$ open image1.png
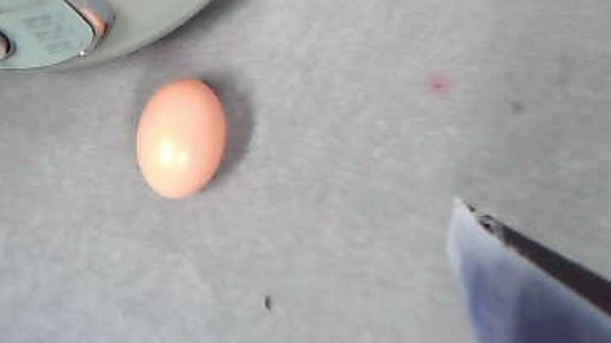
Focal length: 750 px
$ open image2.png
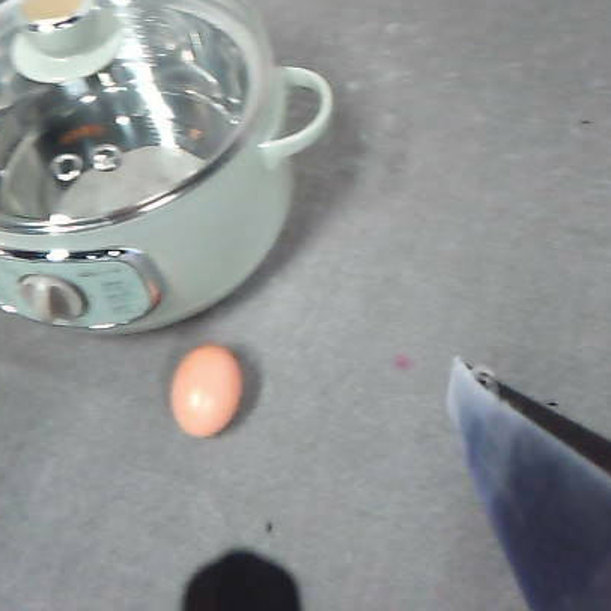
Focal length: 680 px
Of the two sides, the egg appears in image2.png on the left.
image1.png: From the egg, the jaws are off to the right as seen in the photo.
